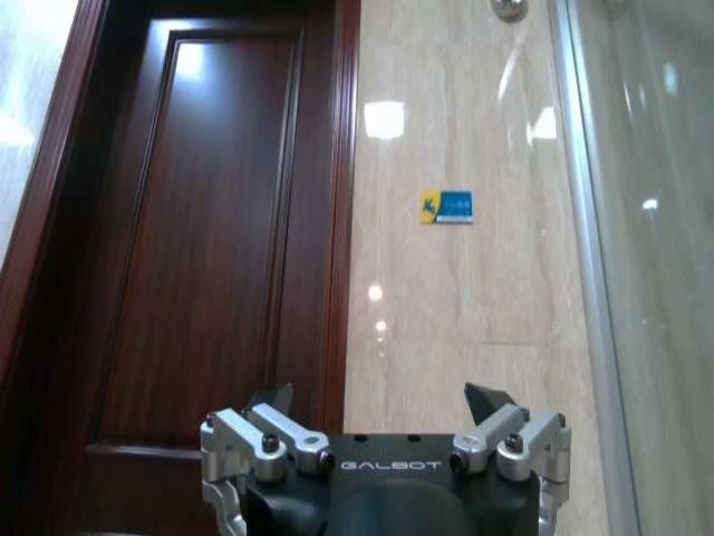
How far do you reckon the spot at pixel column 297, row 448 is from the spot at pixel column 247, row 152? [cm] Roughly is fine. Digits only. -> 106
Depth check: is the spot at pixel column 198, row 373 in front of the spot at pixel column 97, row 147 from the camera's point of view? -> yes
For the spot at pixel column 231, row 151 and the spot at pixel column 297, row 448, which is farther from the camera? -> spot at pixel column 231, row 151
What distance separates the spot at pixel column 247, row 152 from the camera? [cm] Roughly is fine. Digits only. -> 109
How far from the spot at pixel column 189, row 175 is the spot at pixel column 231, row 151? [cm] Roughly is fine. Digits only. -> 14
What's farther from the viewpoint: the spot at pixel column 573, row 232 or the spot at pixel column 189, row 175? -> spot at pixel column 189, row 175
